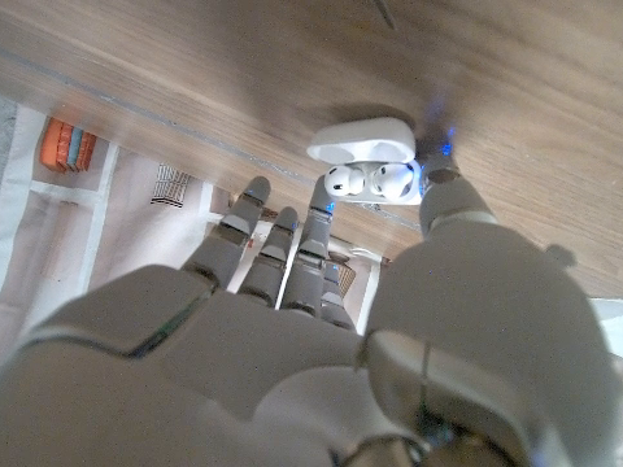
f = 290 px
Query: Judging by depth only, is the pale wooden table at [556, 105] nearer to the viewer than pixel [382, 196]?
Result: Yes
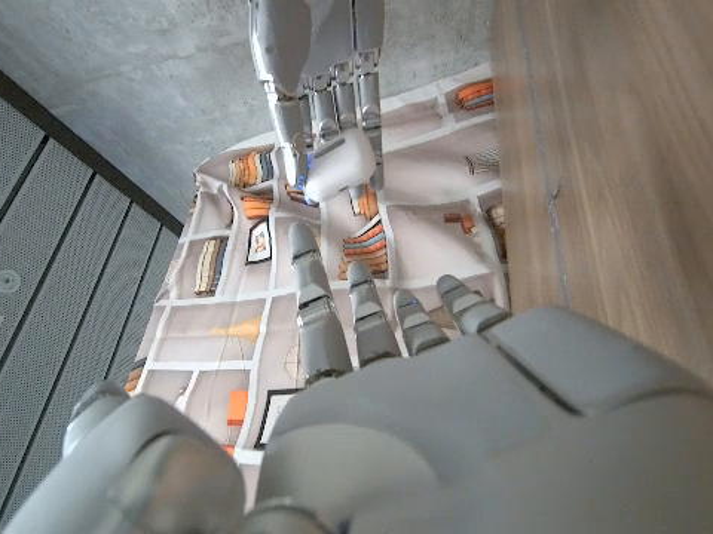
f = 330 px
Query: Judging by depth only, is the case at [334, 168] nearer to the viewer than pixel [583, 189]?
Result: Yes
